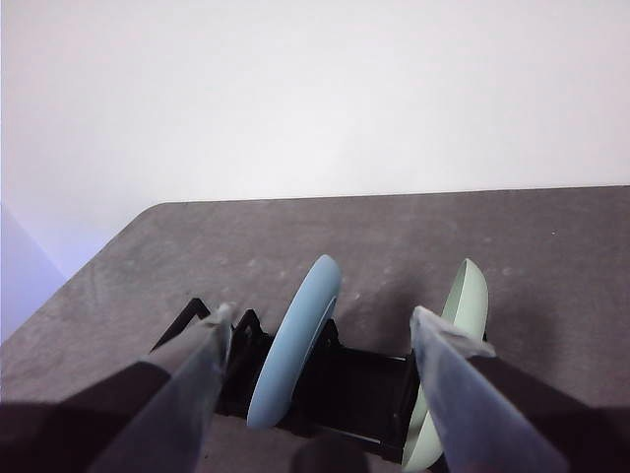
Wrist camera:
Camera view: the blue plate @ [293, 356] left or right of the gripper? Use a full sentence. Compared with the jaws, the blue plate @ [293, 356] is off to the left.
The rack @ [345, 389] within 0.7m of the fingers' ends? yes
If the hand keeps moving straight where it points, how far until the fingertips are level with the blue plate @ [293, 356]? Roughly is fine. Use a full sentence. The approach-axis offset between the TCP and the blue plate @ [293, 356] is 0.22m.
Fingertips to the green plate @ [458, 340], what's the distance? Roughly is fine. Use a full sentence. The distance from the fingertips to the green plate @ [458, 340] is 0.04m.
